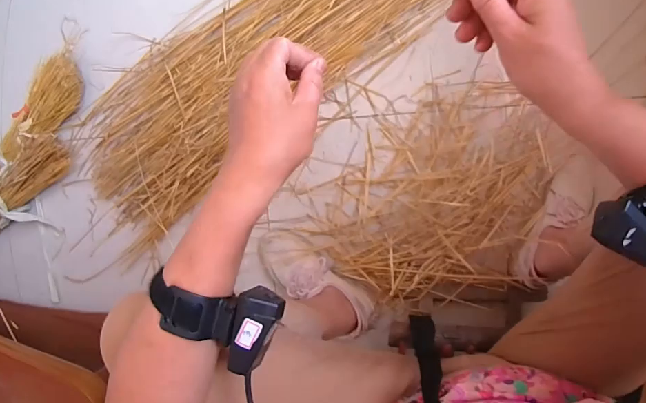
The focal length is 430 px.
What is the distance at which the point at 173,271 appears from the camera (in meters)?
0.293

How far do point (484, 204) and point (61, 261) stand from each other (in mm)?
913

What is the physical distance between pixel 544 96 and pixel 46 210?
1.025 meters

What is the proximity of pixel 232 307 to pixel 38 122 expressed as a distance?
76.6 centimetres

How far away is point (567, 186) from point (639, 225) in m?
0.442

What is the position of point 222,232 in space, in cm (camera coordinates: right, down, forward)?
(-7.0, 2.3, 29.2)

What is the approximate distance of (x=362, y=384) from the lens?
0.444m

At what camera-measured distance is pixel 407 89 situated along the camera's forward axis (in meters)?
0.680

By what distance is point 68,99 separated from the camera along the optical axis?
0.773 meters

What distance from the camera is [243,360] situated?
0.309m

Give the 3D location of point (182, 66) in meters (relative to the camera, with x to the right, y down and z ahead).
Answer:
(-0.263, -0.239, 0.726)

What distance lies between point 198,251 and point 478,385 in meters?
0.290

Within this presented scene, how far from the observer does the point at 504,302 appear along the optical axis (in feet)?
2.227

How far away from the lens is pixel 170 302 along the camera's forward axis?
291 millimetres

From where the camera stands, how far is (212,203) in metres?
0.291

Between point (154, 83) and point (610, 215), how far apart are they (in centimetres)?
76.7

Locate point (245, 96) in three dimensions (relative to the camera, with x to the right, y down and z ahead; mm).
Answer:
(-56, -74, 294)

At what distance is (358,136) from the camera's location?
70.6cm
